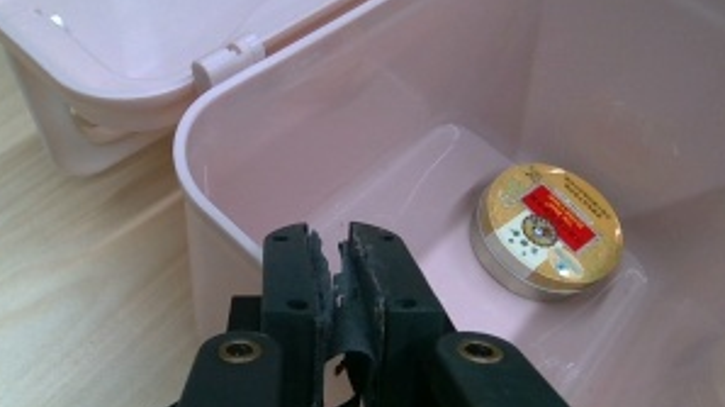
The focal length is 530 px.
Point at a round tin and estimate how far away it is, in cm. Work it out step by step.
Pixel: (548, 244)
Endpoints: (493, 182), (595, 284)
Size in pixels = sqrt((595 - 493)^2 + (284 - 182)^2) = 144 px
Physical size: about 6.7 cm
Depth = focal length * physical size / size in pixels = 530 * 6.7 / 144 = 24.7 cm
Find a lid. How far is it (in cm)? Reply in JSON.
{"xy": [110, 18], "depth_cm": 19.3}
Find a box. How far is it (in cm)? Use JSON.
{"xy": [597, 64], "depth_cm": 24.2}
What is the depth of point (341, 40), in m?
0.162
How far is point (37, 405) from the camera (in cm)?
21.2
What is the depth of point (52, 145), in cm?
22.0
